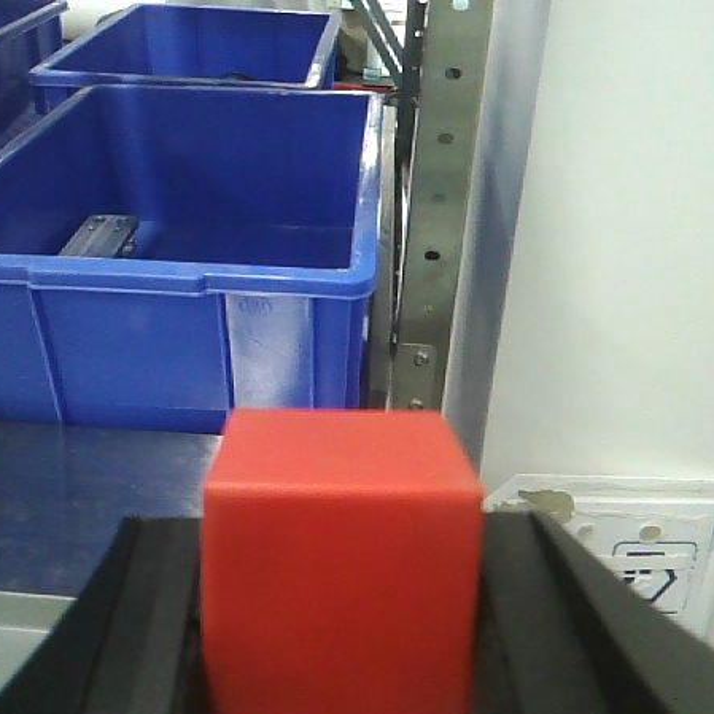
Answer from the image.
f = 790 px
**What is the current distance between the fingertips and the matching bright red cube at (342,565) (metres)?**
0.031

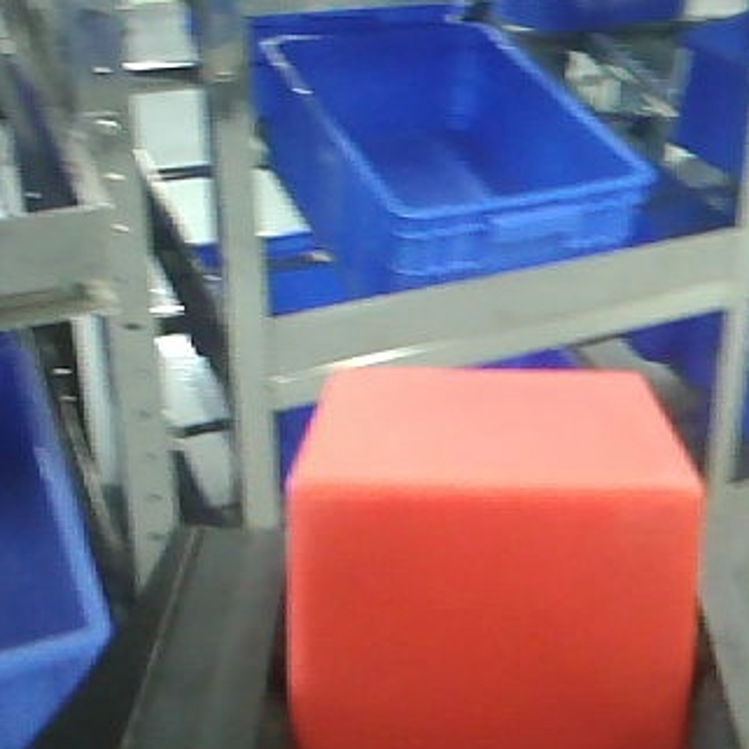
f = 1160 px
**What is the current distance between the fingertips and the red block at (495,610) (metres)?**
0.016

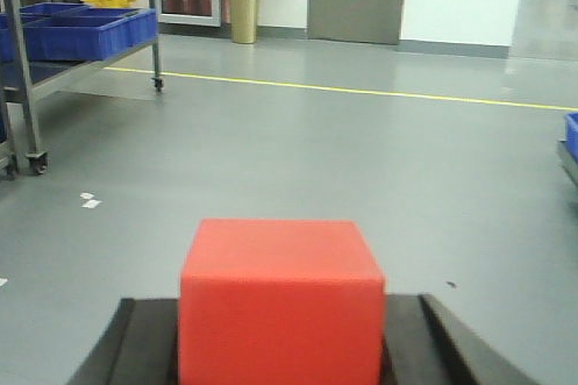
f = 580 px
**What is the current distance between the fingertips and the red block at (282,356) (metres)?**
0.027

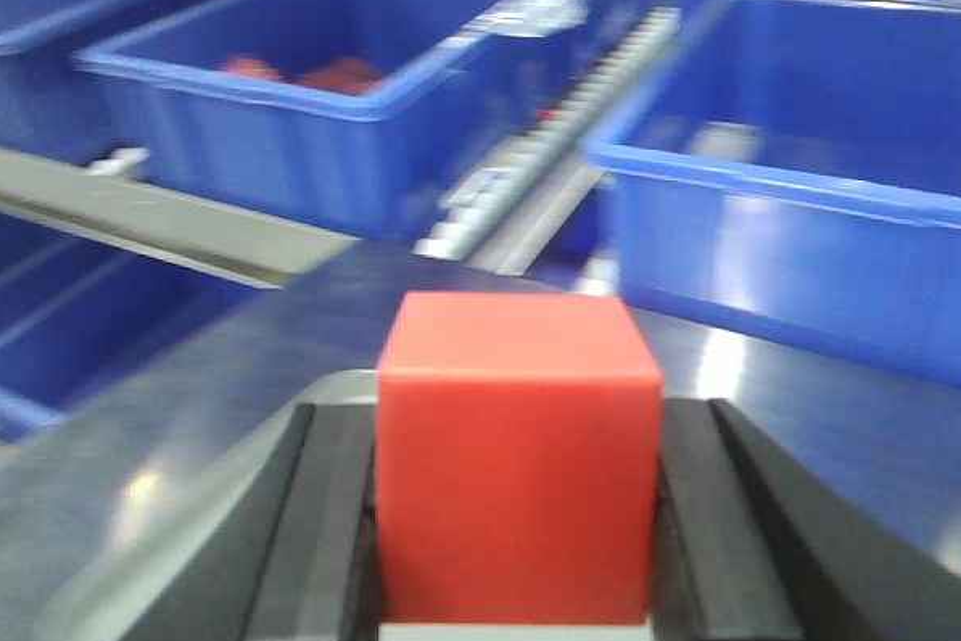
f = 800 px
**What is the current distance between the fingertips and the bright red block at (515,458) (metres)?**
0.024

